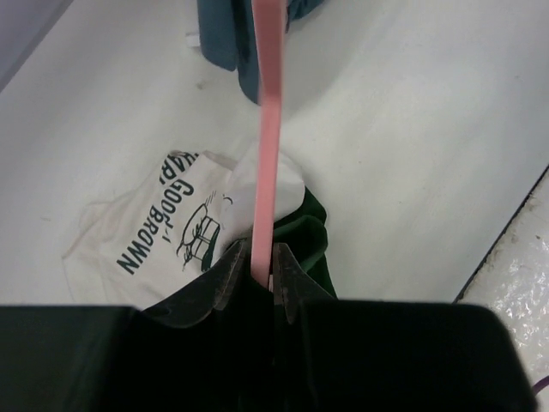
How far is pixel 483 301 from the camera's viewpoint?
40.7 cm

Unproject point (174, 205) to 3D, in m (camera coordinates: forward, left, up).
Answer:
(0.445, 0.128, 0.007)

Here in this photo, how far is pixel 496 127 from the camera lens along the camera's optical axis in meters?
0.43

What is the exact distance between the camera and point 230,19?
0.971 feet

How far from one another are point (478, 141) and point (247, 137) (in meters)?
0.30

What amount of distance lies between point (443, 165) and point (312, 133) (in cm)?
17.4

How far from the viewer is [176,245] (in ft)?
1.48

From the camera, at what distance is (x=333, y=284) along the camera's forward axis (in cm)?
42.7

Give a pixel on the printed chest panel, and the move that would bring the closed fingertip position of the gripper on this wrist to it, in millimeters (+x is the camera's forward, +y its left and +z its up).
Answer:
(164, 233), offset (305, 139, -13)

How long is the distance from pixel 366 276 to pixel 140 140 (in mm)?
362

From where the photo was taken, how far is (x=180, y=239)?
44.9cm

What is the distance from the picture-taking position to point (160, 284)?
448 mm

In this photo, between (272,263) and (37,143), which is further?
(37,143)

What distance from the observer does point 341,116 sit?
0.45 metres

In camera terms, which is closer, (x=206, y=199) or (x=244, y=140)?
(x=206, y=199)

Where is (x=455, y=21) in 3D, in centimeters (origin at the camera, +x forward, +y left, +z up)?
(45.2, -25.1, 25.8)

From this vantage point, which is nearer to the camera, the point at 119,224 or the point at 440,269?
the point at 440,269

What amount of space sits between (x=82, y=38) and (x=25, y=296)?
1.280 ft
